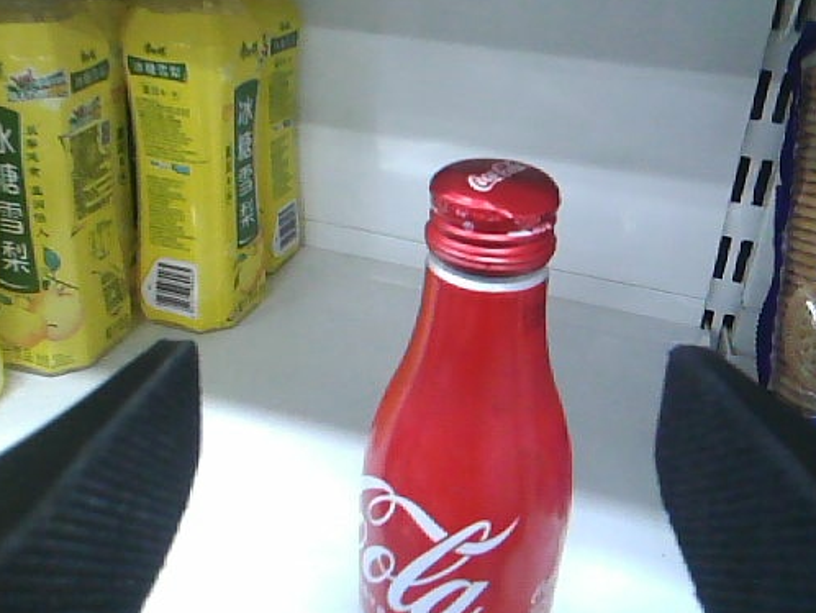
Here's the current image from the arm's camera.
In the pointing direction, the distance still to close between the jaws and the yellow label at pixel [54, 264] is 245 millimetres.
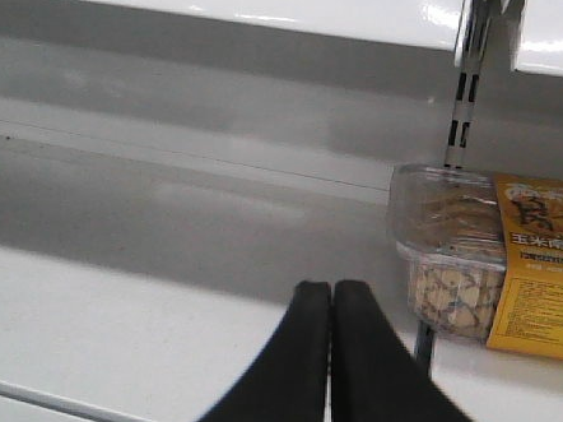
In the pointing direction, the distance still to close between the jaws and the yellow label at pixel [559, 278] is 276 millimetres.
